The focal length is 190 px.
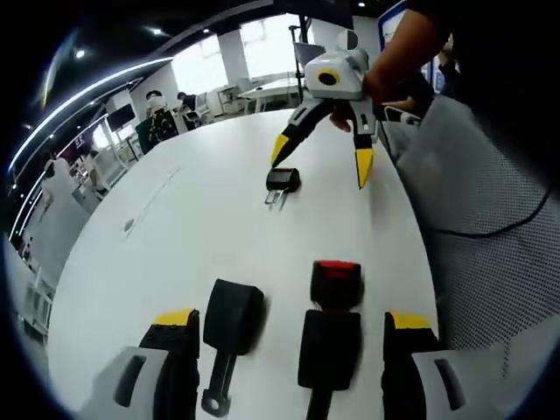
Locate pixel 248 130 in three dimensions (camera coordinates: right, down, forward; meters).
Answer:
(-0.133, -0.310, 0.559)

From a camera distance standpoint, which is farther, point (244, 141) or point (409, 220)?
point (244, 141)

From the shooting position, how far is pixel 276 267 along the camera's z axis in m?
0.215

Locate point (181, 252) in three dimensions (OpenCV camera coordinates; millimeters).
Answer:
(-164, 46, 251)

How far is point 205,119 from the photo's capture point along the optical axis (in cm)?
316.0

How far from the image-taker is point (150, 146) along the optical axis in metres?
2.005

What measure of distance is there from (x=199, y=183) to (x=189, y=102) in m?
3.980

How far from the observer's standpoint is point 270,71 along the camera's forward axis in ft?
10.759

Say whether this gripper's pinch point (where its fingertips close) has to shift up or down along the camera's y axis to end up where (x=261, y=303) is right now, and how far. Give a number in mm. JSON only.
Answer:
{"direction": "down", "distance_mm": 25}

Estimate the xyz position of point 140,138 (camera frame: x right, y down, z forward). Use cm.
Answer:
(-225.3, -129.1, 194.3)

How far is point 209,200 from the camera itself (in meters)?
0.324

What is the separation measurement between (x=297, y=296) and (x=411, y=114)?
1243 millimetres

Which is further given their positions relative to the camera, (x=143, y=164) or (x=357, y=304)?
(x=143, y=164)

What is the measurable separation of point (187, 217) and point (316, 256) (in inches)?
9.39

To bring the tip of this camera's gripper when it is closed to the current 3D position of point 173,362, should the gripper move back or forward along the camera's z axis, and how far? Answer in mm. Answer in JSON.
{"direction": "back", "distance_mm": 68}

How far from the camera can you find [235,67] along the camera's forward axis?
125.15 inches

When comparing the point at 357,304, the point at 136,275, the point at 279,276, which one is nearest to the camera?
the point at 357,304

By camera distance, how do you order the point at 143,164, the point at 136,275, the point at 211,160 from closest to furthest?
the point at 136,275, the point at 211,160, the point at 143,164

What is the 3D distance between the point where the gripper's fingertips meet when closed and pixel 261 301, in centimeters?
7.6

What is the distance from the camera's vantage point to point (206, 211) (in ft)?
0.999

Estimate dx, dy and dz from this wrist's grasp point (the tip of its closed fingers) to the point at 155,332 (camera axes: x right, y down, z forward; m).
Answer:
(-0.069, -0.004, -0.053)

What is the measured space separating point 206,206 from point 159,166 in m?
0.424

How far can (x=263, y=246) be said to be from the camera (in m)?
0.237

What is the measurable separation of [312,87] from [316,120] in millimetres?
51

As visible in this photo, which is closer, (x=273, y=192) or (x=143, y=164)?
(x=273, y=192)

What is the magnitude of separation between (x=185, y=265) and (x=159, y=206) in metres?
0.211

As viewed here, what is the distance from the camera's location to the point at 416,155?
9.87 inches
